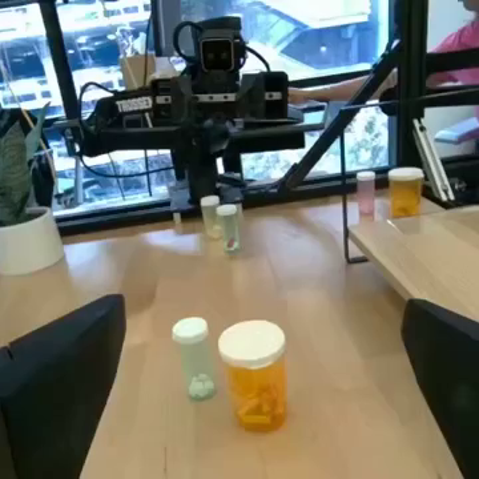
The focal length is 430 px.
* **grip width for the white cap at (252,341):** 4.4 centimeters.
